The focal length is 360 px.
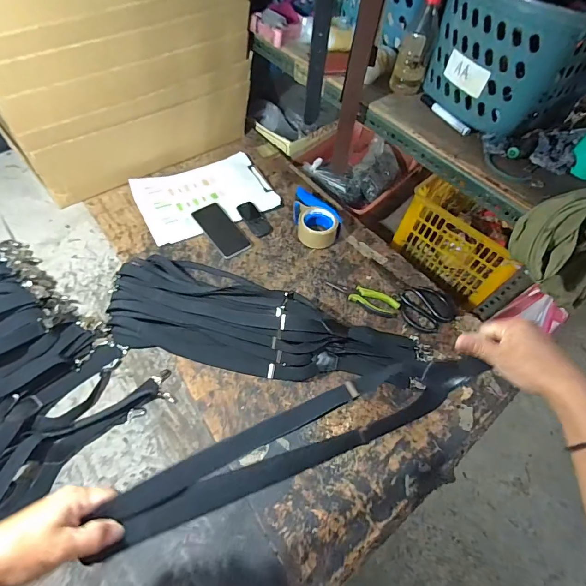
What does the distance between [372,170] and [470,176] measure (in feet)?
1.667

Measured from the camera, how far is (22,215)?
2.818ft

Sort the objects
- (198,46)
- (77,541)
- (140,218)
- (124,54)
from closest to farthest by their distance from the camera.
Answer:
(77,541), (124,54), (198,46), (140,218)

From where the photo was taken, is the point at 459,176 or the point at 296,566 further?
the point at 459,176

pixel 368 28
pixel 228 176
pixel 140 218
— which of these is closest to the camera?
pixel 368 28

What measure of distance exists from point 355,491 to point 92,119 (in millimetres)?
871

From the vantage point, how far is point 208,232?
87.1cm

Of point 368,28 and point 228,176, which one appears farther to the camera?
point 228,176

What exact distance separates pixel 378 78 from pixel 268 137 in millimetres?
423

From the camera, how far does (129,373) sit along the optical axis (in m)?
0.672

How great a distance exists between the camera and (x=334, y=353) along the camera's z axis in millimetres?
704

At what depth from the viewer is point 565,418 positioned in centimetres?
36.1

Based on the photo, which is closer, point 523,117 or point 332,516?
point 332,516

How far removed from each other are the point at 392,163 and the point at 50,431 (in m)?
1.121

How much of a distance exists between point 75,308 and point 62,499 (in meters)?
0.470

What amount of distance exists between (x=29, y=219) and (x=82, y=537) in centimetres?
78.3

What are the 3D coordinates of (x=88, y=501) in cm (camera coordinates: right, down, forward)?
(-20.1, 20.5, 35.4)

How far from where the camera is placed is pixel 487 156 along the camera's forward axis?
2.154 ft

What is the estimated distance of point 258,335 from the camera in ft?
2.284

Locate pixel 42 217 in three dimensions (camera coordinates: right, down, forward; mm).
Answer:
(-595, -179, 858)

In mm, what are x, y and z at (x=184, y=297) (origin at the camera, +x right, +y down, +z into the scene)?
(-212, 9, 707)

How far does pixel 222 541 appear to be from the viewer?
539 millimetres

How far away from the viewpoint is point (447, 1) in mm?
634
